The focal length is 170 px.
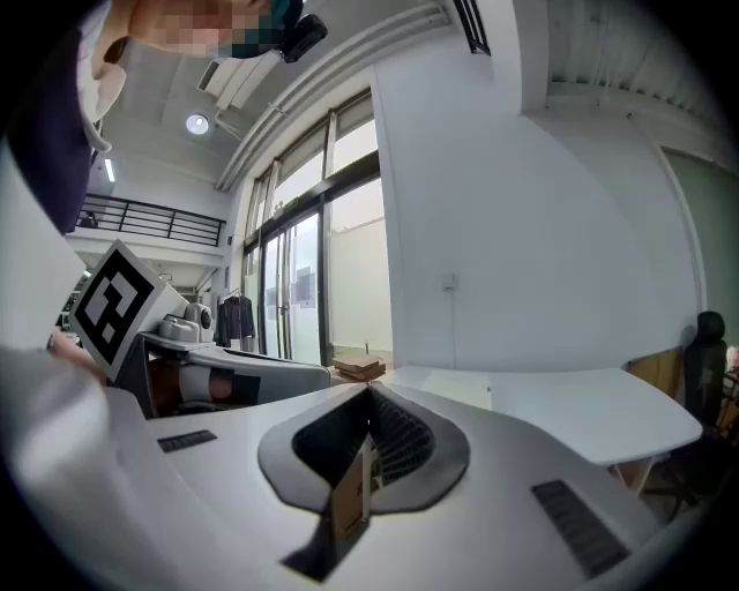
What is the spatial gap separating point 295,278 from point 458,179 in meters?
2.101

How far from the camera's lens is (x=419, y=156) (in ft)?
3.440

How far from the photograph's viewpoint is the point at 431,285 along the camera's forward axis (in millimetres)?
1001

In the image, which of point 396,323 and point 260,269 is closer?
point 396,323

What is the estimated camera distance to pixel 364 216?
1.676m

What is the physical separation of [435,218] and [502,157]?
0.611 meters

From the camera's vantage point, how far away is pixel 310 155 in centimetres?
239.7

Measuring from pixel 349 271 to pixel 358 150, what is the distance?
1.573 meters

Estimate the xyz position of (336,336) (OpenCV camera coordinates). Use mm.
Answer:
(-346, 427, 1785)

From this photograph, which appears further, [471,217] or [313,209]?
[313,209]

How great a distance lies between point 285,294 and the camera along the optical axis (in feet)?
7.419

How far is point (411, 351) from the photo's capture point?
1.038 m

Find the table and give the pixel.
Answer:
[577, 408]

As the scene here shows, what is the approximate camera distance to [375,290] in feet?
5.018

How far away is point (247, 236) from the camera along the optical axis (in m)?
3.319

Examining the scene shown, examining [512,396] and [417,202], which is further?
[417,202]

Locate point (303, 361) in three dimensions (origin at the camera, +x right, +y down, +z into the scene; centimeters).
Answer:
(-84.4, 84.0, 205.9)

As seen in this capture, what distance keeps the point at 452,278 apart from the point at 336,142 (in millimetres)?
2643
